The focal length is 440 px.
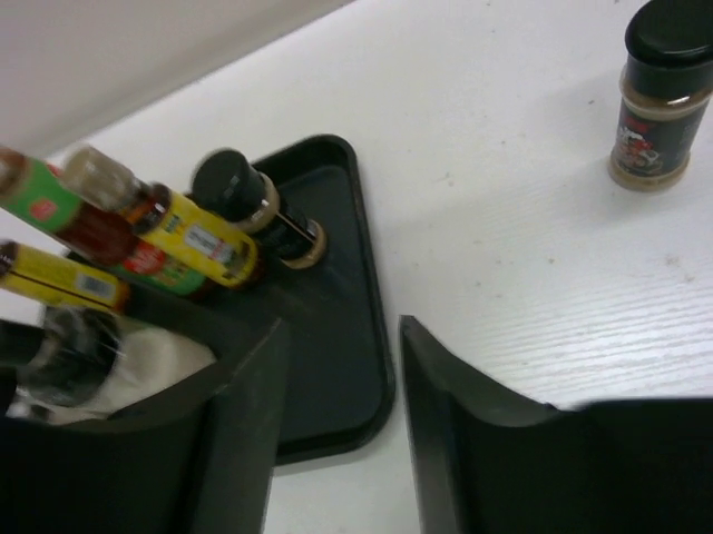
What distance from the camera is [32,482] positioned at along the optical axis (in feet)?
0.125

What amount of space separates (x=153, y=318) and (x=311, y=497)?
21.5 centimetres

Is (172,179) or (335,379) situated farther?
(172,179)

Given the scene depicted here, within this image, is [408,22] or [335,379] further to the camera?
[408,22]

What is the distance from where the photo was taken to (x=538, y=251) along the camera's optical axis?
0.888 ft

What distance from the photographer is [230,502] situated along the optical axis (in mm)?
81

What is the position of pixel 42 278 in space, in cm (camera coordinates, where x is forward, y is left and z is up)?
(34.1, 24.9, -0.6)

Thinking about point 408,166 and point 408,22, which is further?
point 408,22

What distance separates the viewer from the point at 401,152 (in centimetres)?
34.2

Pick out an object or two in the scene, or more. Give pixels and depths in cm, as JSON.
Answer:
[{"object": "cylindrical shaker", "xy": [657, 95], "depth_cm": 19.1}]

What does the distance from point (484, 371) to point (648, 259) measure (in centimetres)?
11.2

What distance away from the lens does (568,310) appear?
251 millimetres

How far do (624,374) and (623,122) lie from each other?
13.2 centimetres

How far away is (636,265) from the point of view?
0.246 m

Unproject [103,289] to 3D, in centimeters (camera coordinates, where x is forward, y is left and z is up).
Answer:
(38.3, 22.5, -1.7)

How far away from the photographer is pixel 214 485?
0.238ft

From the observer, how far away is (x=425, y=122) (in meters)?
0.343

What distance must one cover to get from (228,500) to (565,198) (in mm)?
265
